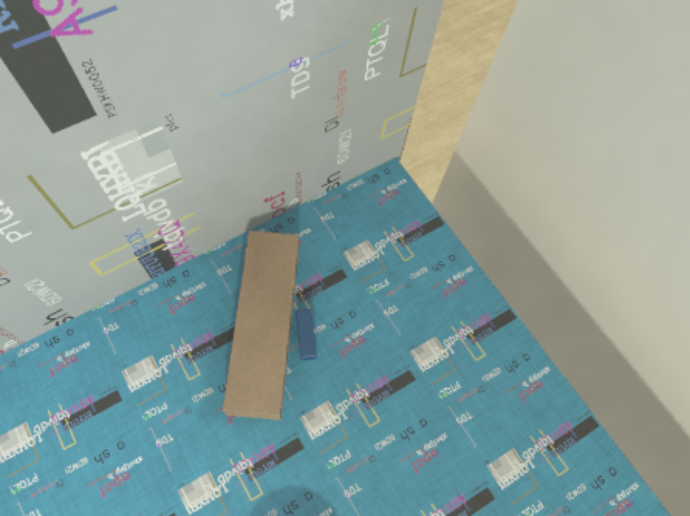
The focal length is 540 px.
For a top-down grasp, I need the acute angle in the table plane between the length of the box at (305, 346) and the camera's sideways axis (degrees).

82 deg.

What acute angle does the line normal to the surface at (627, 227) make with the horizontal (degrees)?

0 deg.

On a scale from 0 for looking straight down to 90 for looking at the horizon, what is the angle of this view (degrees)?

26 deg.

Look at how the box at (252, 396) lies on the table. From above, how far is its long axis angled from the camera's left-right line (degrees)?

86 deg.

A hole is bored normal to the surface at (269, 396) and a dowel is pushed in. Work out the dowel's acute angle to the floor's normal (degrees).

0 deg.

